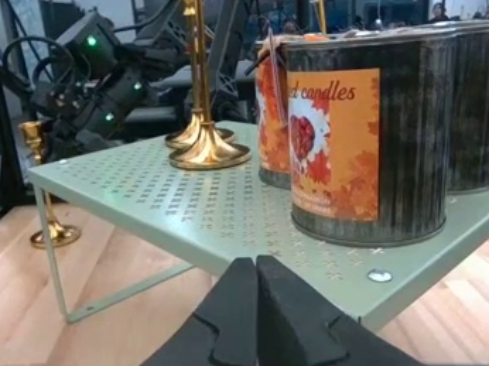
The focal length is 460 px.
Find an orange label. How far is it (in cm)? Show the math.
Pixel: (335, 103)
Opposite edges: (334, 71), (334, 216)
Size in pixels = 216 − 71 = 145 px
Physical size ≈ 5.8 cm
Distance = focal length × physical size / size in pixels = 460 × 5.8 / 145 = 18.4 cm
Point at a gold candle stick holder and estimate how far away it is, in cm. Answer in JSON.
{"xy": [65, 232], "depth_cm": 63.3}
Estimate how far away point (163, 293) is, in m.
0.477
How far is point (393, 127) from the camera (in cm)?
16.9
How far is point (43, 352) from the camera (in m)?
0.398
